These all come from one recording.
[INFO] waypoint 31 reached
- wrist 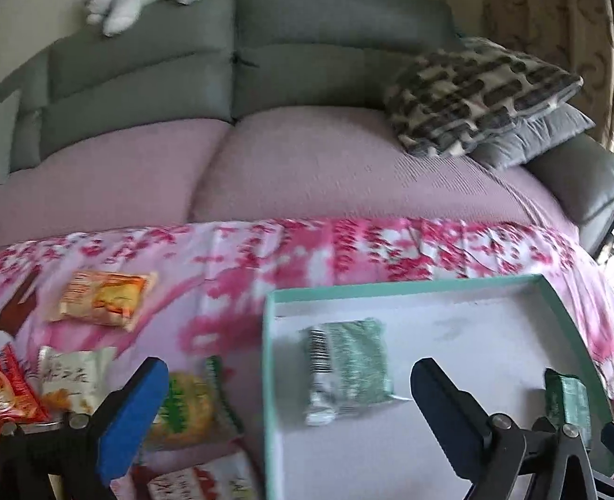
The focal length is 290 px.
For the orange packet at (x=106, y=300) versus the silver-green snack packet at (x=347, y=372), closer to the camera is the silver-green snack packet.
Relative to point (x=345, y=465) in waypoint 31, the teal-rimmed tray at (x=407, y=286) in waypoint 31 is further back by 8.4 centimeters.
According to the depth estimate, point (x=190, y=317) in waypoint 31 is 22.7 centimeters from the camera.
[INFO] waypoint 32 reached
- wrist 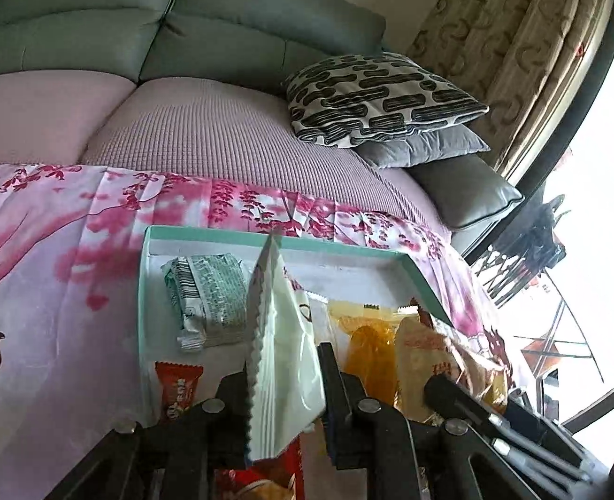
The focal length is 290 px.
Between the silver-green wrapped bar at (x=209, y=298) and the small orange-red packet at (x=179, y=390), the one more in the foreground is the small orange-red packet.
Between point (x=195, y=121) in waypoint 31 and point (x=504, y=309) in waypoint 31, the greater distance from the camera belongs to point (x=195, y=121) in waypoint 31.
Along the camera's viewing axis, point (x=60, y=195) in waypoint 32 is 20.5 centimeters out.
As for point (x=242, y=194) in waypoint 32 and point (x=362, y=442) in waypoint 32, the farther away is point (x=242, y=194) in waypoint 32.
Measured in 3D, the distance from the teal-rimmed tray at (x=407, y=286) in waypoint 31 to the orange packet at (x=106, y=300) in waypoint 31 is 25.6 centimeters.
